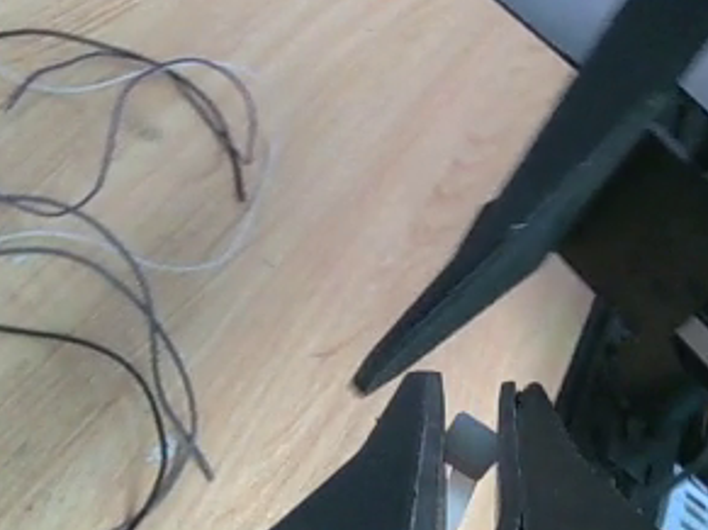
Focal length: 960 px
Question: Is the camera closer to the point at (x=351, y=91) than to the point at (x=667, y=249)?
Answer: no

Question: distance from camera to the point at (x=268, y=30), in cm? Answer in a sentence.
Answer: The distance from the camera to the point at (x=268, y=30) is 59.0 cm.

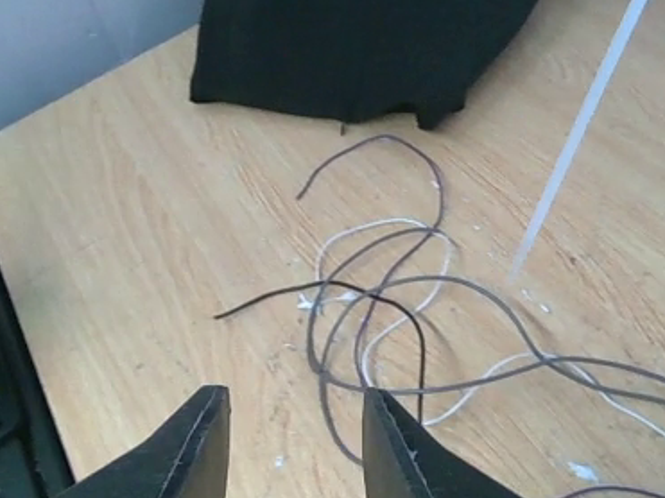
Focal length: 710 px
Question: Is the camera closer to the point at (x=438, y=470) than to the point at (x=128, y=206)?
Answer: yes

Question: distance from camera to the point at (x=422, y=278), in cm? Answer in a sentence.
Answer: The distance from the camera to the point at (x=422, y=278) is 42.6 cm.

